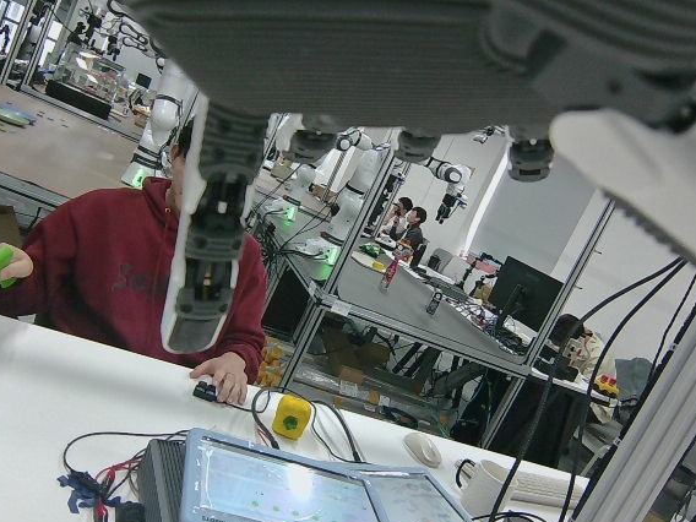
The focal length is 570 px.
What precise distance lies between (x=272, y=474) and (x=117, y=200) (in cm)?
86.7

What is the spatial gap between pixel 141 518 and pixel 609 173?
0.775 meters

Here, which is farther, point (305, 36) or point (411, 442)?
point (411, 442)

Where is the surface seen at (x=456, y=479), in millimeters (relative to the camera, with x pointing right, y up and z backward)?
(237, -479, -1231)

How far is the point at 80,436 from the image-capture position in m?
0.838

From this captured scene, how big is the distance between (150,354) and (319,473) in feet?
2.037

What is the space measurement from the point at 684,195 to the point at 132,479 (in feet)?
2.813

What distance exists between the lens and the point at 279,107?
99 mm

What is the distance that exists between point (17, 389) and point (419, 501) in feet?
2.274

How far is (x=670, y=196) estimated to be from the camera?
8.5cm

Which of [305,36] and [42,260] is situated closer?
[305,36]

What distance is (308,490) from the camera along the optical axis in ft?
2.590

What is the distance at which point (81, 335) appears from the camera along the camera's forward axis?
128.5 cm

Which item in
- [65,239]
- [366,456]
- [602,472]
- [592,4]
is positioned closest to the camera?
[592,4]

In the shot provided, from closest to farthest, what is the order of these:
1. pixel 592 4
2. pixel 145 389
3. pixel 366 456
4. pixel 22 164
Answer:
1. pixel 592 4
2. pixel 145 389
3. pixel 366 456
4. pixel 22 164

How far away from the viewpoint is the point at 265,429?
3.215ft

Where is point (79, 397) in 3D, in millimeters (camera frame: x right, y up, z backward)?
(-435, -221, -927)

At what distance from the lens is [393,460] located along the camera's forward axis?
3.947ft

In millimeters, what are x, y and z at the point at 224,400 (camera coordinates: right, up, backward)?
(-233, -264, -1081)

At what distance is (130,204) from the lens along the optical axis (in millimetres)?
1383

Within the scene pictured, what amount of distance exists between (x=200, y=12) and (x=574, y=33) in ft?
0.167

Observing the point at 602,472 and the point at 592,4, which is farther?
the point at 602,472

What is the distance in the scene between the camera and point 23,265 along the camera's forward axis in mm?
1045
